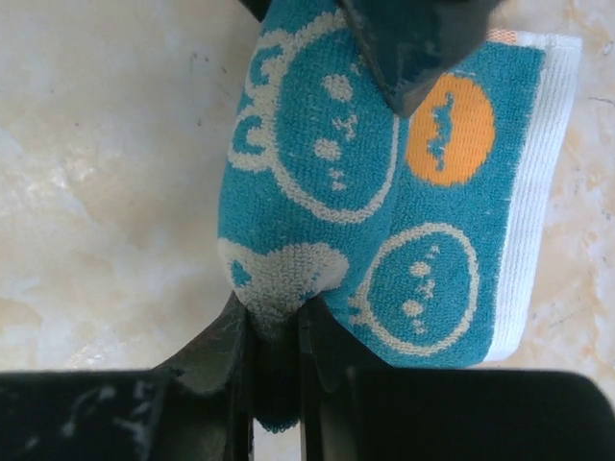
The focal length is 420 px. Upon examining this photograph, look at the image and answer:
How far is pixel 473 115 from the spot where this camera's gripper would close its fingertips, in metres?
0.092

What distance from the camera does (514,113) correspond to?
0.505ft

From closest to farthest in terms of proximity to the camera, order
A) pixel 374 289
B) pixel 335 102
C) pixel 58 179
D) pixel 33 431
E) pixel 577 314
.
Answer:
pixel 33 431 < pixel 335 102 < pixel 58 179 < pixel 374 289 < pixel 577 314

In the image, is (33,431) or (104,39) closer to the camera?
(33,431)

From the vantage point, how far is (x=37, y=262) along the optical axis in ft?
0.434

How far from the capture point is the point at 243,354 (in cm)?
8.3

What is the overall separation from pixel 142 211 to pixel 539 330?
194 mm

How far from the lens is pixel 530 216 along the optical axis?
0.165m

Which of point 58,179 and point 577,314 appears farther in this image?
point 577,314

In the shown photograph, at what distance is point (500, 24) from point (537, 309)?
0.132m

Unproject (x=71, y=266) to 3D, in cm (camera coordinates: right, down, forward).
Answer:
(-7.9, 1.2, 13.6)

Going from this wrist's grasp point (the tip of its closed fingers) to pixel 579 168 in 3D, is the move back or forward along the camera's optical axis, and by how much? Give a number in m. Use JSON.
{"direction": "forward", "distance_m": 0.044}

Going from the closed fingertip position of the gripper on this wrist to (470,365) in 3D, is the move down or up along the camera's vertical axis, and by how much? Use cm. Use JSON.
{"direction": "down", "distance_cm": 3.2}

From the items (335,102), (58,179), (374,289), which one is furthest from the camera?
(374,289)

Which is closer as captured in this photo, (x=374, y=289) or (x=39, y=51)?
(x=39, y=51)

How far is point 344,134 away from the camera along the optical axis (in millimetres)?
109

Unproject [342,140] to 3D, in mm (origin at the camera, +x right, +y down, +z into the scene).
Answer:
(9, -23, 109)

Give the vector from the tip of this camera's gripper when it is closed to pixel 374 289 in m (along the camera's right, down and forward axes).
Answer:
(0.033, 0.000, 0.001)

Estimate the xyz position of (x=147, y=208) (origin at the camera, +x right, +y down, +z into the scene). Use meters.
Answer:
(-0.054, -0.007, 0.139)

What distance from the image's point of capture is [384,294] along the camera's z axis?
0.497ft

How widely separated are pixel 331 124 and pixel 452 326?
9.6cm

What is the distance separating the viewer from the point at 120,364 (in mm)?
148

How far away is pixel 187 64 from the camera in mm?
133

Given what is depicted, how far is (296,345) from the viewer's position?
0.106 metres

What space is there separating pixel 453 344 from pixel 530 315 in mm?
69

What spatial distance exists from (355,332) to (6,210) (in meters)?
0.122

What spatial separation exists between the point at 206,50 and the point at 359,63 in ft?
0.183
